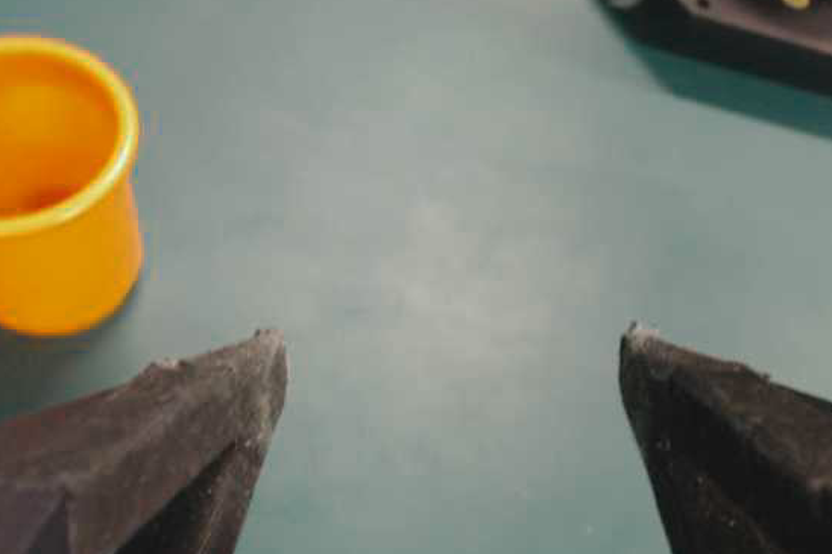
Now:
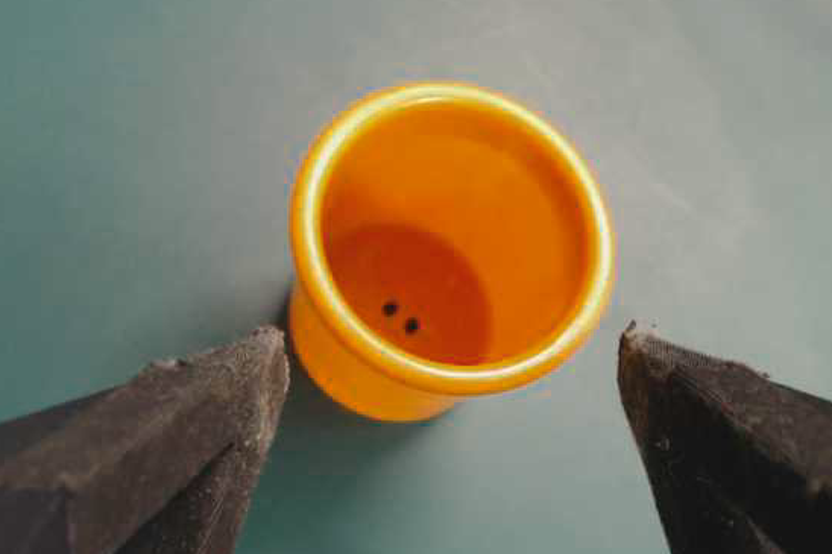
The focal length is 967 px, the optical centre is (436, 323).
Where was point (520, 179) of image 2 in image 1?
[80, 94]
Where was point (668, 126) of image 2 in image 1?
[285, 72]
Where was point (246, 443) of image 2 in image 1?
on the gripper
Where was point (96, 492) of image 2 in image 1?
on the gripper
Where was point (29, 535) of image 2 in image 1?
on the gripper
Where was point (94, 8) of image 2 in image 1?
out of view
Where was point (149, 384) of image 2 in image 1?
on the gripper
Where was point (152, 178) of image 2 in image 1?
out of view
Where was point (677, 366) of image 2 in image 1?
on the gripper
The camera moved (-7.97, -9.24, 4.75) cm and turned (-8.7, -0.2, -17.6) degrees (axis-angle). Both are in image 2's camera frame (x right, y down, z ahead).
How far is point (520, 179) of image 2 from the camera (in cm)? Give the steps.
In image 1: (80, 94)
Lens distortion: small
Without the rotation = (80, 94) rotated by (8.7, 0.2, 17.6) degrees = (177, -170)
Parallax in y = -170 − 179 = -349 px
Pixels from centre = -170 − 323 = -493 px
Depth = (focal length × move down − pixels from centre × move ahead) / parallax = (967 × (-9.24) − (-493) × 4.75) / (-349) = (-8935.08 − (-2341.75)) / (-349) = -6593.33 / (-349) = 18.9 cm
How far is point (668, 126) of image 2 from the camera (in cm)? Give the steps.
In image 1: (285, 72)
Lens distortion: small
Without the rotation = (285, 72) rotated by (8.7, 0.2, 17.6) degrees = (391, -126)
Parallax in x = 391 − 668 = -277 px
Pixels from centre = 391 − 436 = -45 px
Depth = (focal length × move right − pixels from centre × move ahead) / parallax = (967 × (-7.97) − (-45) × 4.75) / (-277) = (-7706.99 − (-213.75)) / (-277) = -7493.24 / (-277) = 27.1 cm
